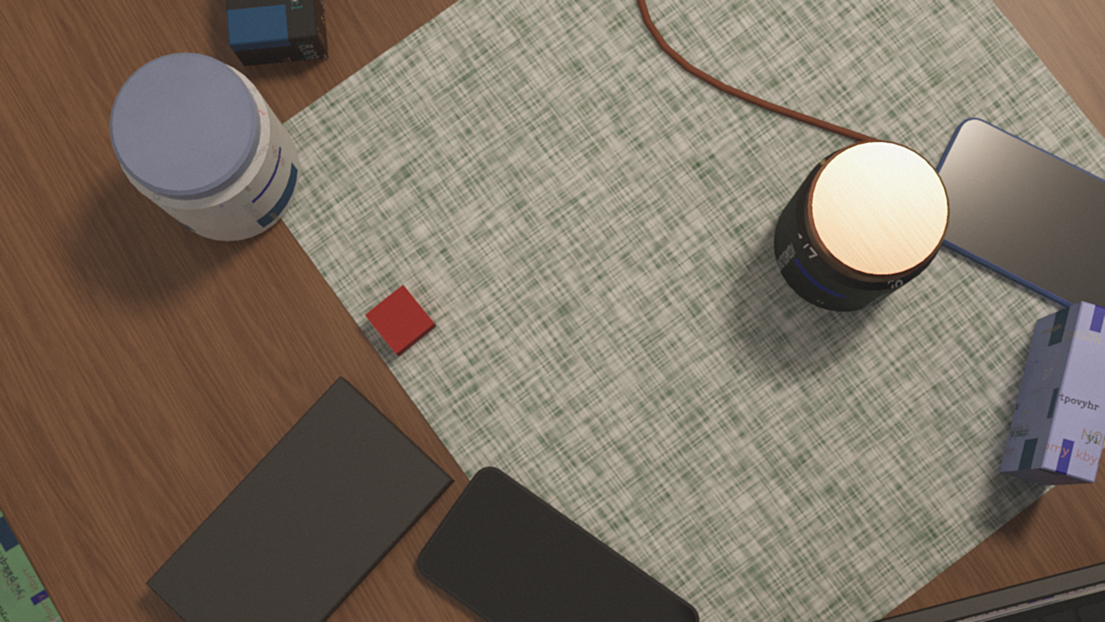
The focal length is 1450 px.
From the viewpoint of this photo, the block at 400,320 is 78.3 cm away.
From the viewpoint of this photo, the box at 1061,400 is 71.9 cm away.
From the viewpoint of this photo, the point at 12,106 is 81.7 cm away.
From the viewpoint of this photo, the point at 401,478 is 76.0 cm away.
From the viewpoint of this photo, the jar at 204,146 is 70.0 cm away.
From the viewpoint of this photo, the point at 170,64 is 70.6 cm away.
The point at 1038,391 and the box at 1061,400 sit about 3.7 cm from each other.
distance from the block at 400,320 to the jar at 204,146 is roughly 14.7 cm
